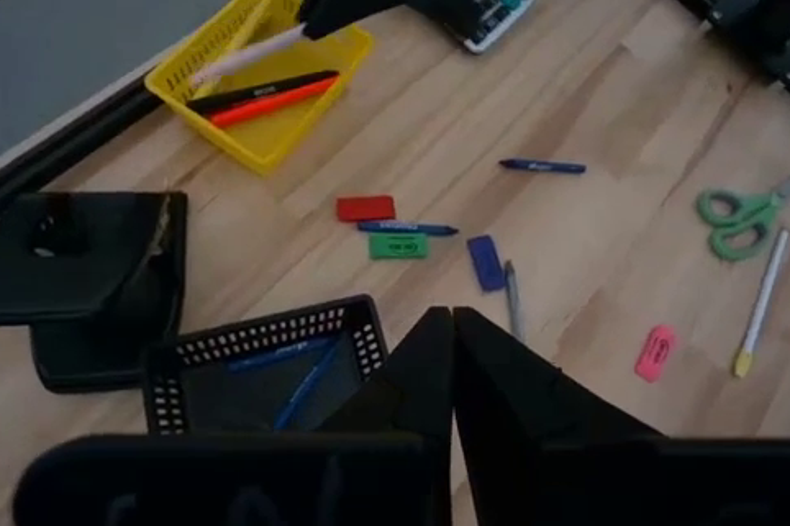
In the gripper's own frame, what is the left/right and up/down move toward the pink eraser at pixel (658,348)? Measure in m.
right: 0.210 m, down: 0.191 m

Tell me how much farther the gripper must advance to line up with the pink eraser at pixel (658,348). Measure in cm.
31.2 cm

